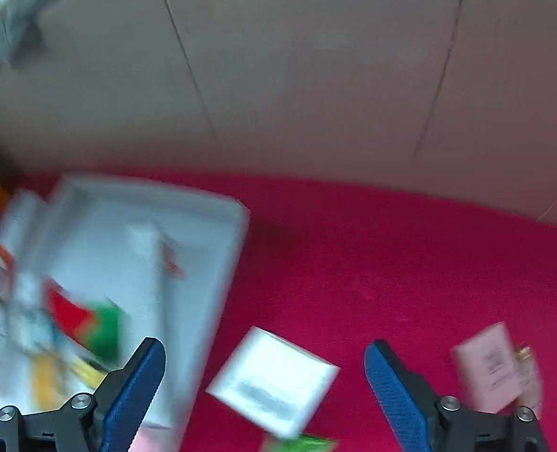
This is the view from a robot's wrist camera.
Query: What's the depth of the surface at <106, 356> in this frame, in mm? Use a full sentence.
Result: In camera coordinates, the surface at <106, 356> has a depth of 196 millimeters.
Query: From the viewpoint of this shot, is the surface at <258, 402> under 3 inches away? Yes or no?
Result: No.
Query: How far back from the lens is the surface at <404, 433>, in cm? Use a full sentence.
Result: The z-distance from the camera to the surface at <404, 433> is 6.4 centimeters.
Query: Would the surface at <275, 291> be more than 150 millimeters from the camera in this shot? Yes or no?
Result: Yes.
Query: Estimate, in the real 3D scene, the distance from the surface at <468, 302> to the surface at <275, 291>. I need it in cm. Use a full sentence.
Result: Going straight from the surface at <468, 302> to the surface at <275, 291> covers 18.4 centimeters.
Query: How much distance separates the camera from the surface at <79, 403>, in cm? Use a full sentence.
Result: From the lens, the surface at <79, 403> is about 5.6 centimeters away.
